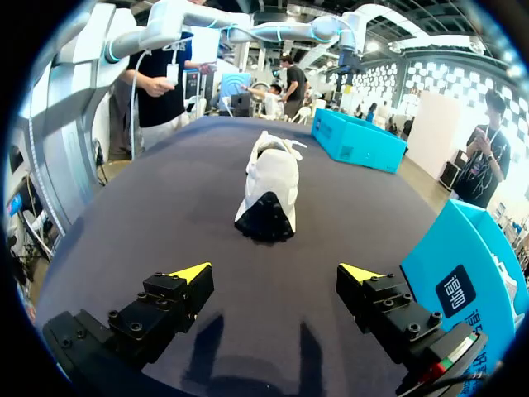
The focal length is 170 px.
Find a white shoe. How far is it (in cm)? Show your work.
Location: (265, 217)
Edges: (246, 181), (296, 192)
Apparent size = √((296 − 246)² + (192 − 181)²) = 51 px
Real size ≈ 6.7 cm
Depth = focal length × real size / apparent size = 170 × 6.7 / 51 = 22.3 cm
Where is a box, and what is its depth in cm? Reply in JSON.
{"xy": [350, 140], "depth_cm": 50.5}
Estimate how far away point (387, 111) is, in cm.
450.3
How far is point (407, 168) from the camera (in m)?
3.585
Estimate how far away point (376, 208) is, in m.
0.357
